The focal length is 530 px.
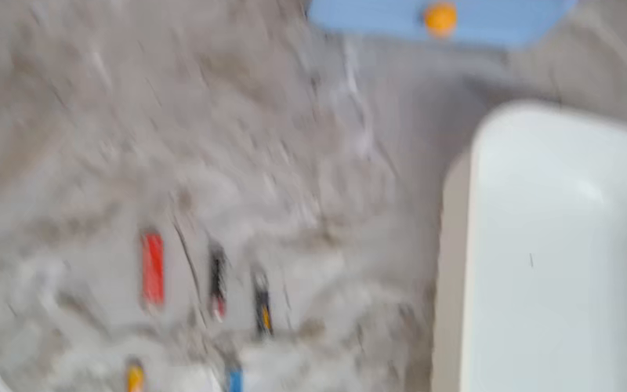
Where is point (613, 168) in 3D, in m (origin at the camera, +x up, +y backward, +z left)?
(0.020, -0.420, -0.210)

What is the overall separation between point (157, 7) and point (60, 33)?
3.09 inches

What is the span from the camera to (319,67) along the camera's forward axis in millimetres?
428

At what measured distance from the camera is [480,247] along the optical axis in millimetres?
418

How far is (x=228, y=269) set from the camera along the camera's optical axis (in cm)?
36.6

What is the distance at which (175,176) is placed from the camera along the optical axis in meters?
0.373

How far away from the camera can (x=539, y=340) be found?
41.1 centimetres

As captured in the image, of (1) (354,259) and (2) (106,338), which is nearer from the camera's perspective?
(2) (106,338)

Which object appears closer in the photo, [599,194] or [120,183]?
[120,183]

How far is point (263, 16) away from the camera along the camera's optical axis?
0.428m

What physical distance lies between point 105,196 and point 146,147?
0.045 meters

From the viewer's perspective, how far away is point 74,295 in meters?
0.335

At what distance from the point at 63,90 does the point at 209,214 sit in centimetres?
14.1

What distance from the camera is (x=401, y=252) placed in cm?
40.3

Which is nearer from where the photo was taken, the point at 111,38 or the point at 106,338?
the point at 106,338

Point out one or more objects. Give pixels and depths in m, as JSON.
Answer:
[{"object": "storage box", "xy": [451, 296], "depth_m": 0.361}]

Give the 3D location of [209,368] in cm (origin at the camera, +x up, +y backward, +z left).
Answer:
(-10.6, -34.6, 7.1)

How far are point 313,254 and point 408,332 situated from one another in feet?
0.269
